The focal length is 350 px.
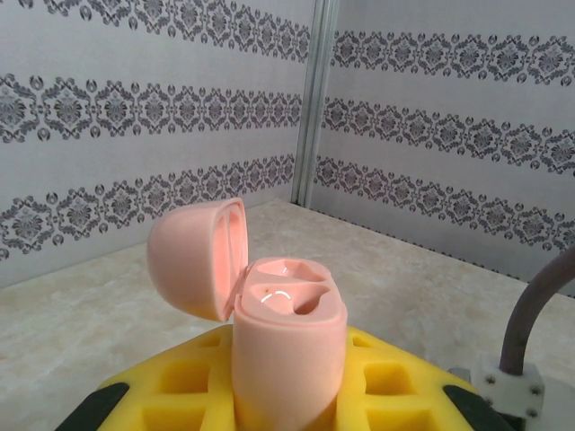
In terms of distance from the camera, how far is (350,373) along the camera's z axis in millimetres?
65

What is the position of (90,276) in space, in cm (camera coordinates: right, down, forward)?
(-24.7, 7.4, 45.3)

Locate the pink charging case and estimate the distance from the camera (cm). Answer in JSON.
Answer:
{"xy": [289, 351], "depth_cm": 5.5}

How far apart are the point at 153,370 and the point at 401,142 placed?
0.728 m

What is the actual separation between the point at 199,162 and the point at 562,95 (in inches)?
23.43

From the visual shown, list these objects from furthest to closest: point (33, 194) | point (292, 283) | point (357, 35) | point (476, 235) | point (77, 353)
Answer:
point (357, 35) > point (476, 235) > point (33, 194) > point (77, 353) > point (292, 283)

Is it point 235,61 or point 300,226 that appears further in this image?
point 300,226

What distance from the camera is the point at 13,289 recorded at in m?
0.408

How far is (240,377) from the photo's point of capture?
0.197 ft

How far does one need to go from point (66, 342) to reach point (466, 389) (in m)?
0.383

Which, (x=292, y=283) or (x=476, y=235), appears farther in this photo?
(x=476, y=235)

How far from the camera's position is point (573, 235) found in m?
0.584

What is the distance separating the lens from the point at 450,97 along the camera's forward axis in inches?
25.48

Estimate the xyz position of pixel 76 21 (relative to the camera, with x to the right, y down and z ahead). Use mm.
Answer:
(-232, -223, 396)

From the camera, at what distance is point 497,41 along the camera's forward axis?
58.6 centimetres

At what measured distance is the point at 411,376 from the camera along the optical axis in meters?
0.065

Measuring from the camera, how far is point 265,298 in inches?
2.79

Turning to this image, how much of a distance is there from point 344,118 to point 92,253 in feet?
1.847
